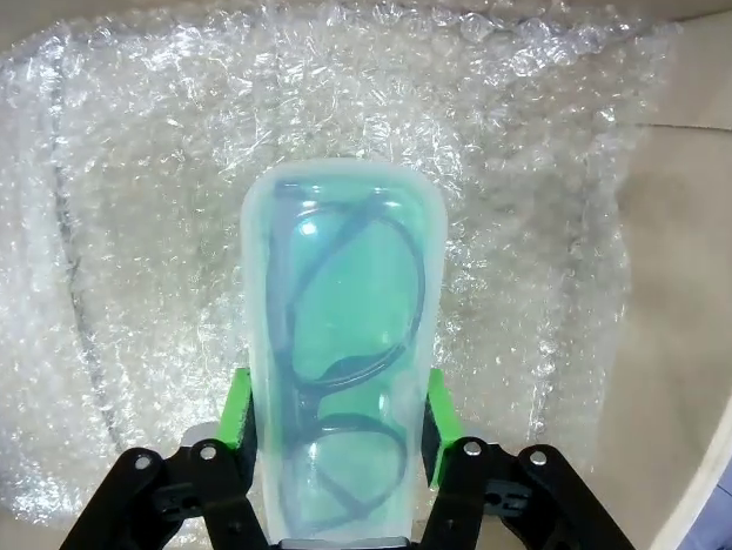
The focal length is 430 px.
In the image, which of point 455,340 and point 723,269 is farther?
point 455,340

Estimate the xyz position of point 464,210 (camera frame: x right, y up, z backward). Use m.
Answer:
(0.035, 0.023, -0.148)

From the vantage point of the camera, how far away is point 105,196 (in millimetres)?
135

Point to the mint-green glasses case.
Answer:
(343, 344)

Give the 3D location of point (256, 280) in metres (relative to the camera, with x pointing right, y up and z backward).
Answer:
(-0.033, -0.002, -0.124)

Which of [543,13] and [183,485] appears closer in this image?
[183,485]

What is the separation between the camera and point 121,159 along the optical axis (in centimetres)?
13.1

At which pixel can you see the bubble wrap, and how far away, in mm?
[133,205], 137 mm

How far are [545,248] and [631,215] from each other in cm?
3.6

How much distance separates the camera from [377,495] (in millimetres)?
140

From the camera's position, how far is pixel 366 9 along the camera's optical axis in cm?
11.5

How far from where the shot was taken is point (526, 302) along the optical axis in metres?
0.161

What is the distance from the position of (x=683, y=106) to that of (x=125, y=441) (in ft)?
0.862

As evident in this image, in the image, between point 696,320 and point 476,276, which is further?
point 476,276

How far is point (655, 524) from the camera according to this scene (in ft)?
0.349

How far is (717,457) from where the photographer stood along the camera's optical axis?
0.094 metres

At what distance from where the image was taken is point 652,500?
110 millimetres

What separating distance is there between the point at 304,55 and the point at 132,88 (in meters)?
0.062

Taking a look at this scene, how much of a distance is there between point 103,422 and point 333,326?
5.21 inches
